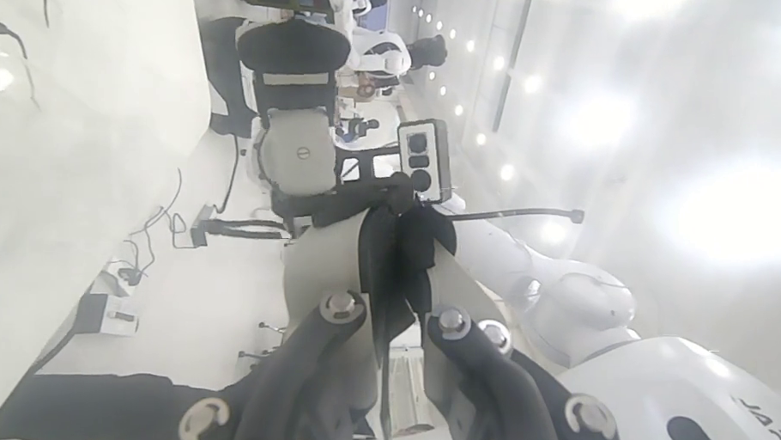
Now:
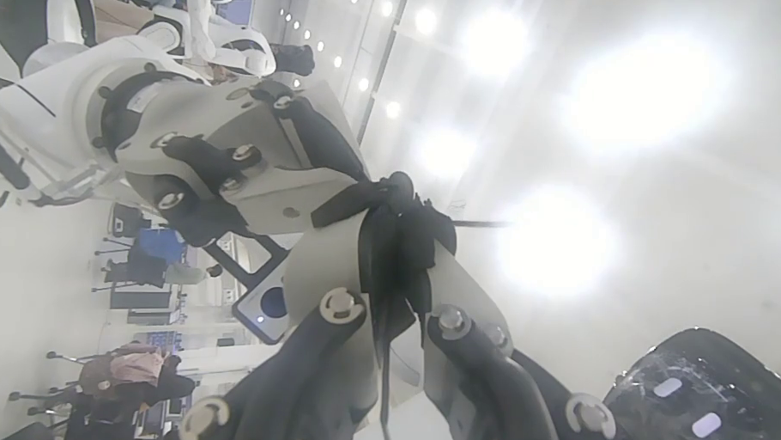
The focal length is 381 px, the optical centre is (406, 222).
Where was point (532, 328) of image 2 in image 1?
[725, 321]
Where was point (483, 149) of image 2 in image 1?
[646, 111]
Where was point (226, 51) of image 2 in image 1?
[368, 58]
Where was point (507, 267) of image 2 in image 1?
[685, 248]
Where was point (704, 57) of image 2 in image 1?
out of view
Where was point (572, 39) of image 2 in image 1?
out of view
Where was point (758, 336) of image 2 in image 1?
out of view
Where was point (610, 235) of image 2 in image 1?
out of view
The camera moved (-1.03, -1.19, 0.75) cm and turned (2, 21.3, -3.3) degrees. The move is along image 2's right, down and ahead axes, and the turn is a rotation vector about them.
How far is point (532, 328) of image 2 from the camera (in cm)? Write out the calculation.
In image 1: (725, 321)
Lens distortion: small
With the camera's turn undone = (725, 321) rotated by (-2, -21.3, 3.3) degrees = (531, 326)
Parallax in y = 326 − 328 = -2 px, too small to triangulate
Estimated depth ≈ 423.5 cm
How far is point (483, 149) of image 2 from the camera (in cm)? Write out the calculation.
In image 1: (646, 111)
Lens distortion: small
With the camera's turn undone = (646, 111) rotated by (-2, -21.3, 3.3) degrees = (483, 148)
Parallax in y = 148 − 149 = -1 px, too small to triangulate
Estimated depth ≈ 484.8 cm
